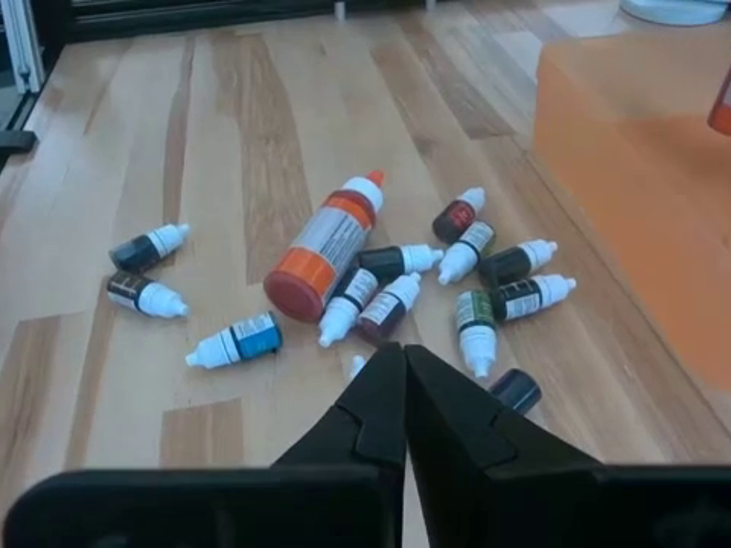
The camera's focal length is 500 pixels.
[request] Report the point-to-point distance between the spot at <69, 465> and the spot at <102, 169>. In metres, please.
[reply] 0.237
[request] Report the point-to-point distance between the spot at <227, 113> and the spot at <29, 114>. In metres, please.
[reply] 0.185
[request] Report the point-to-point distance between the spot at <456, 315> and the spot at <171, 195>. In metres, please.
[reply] 0.220
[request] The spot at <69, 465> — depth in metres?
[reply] 0.219
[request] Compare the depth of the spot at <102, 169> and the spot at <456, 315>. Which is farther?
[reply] spot at <102, 169>
